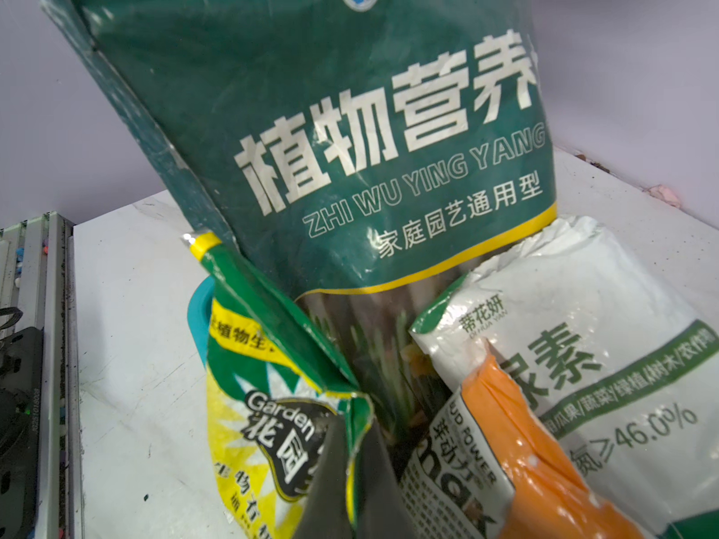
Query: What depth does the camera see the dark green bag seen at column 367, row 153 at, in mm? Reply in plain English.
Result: It's roughly 134mm from the lens.
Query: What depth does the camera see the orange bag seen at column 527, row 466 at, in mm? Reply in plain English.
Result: It's roughly 102mm from the lens.
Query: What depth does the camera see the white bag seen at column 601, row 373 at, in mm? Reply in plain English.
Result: It's roughly 132mm from the lens.
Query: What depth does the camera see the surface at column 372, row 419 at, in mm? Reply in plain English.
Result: It's roughly 85mm from the lens.
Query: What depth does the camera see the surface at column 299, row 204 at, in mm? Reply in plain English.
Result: It's roughly 138mm from the lens.
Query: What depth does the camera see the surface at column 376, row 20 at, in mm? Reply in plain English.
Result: It's roughly 114mm from the lens.
